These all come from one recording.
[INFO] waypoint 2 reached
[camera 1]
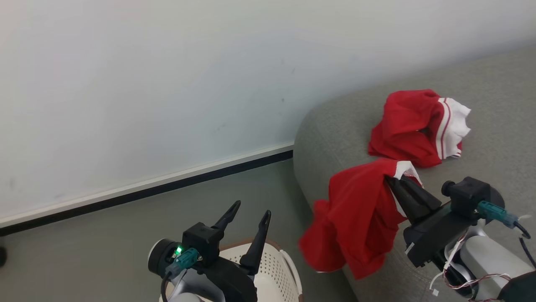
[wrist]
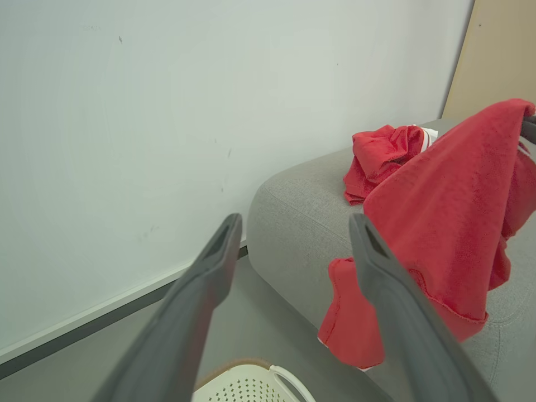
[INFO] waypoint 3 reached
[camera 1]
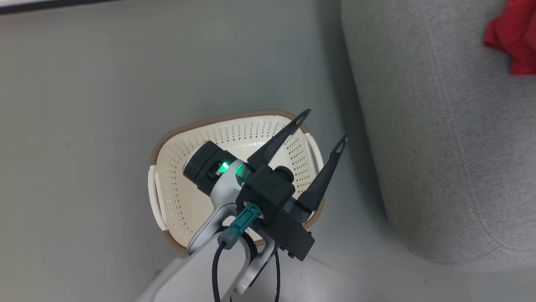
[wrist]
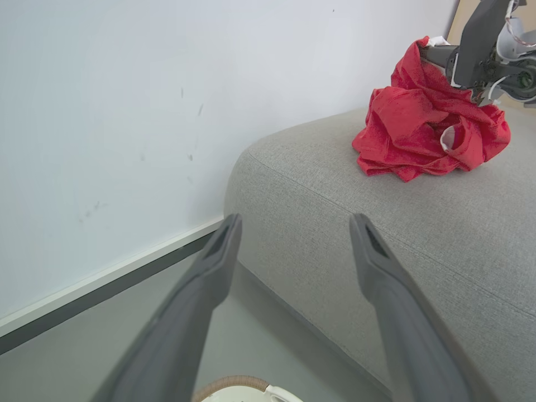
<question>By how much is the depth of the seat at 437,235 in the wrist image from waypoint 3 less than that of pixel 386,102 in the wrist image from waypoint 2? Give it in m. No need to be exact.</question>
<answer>0.70 meters</answer>
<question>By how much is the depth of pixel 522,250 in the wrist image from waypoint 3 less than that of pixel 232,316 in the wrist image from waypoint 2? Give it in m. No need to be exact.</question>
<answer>0.40 meters</answer>
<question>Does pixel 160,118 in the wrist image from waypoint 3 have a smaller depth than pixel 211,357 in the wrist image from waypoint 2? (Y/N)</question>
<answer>Y</answer>
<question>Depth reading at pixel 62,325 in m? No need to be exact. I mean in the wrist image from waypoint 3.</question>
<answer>0.51 meters</answer>
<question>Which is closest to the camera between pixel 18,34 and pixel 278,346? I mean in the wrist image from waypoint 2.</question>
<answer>pixel 18,34</answer>
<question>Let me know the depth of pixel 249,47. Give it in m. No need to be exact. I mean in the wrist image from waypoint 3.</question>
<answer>0.54 meters</answer>
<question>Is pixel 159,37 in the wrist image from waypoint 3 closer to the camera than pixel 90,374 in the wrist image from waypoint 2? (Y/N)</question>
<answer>Y</answer>
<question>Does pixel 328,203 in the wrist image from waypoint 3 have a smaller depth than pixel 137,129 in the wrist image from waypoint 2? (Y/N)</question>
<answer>Y</answer>
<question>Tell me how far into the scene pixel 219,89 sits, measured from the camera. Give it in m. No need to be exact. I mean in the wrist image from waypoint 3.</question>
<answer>0.54 meters</answer>
